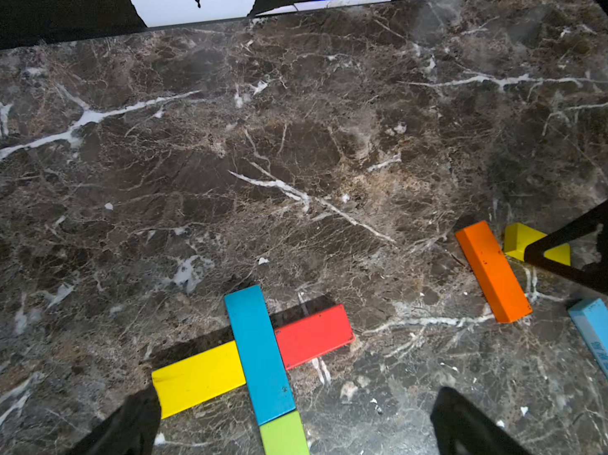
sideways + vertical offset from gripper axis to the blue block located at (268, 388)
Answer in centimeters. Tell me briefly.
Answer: You'd move 1.6 cm left and 9.3 cm down.
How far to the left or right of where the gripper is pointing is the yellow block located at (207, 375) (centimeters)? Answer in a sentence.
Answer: The lateral shift required before the jaws line up with the yellow block located at (207, 375) is 5.9 cm left.
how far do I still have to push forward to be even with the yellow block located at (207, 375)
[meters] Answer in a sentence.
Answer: Measured along the approach axis, the fingertips are short of the yellow block located at (207, 375) by 0.076 m.
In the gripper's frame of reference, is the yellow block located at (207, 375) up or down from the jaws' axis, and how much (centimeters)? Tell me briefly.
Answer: Go 8.2 cm down.
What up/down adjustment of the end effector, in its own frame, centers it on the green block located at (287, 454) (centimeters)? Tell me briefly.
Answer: You'd move 12.3 cm down.
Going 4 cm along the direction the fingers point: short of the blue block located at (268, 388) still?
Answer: yes
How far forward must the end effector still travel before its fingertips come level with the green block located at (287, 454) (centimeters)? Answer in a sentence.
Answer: Moving straight along its axis, the tool tip reaches the level of the green block located at (287, 454) after 4.9 cm.
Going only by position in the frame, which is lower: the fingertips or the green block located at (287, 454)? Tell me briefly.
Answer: The green block located at (287, 454) is lower in the frame.
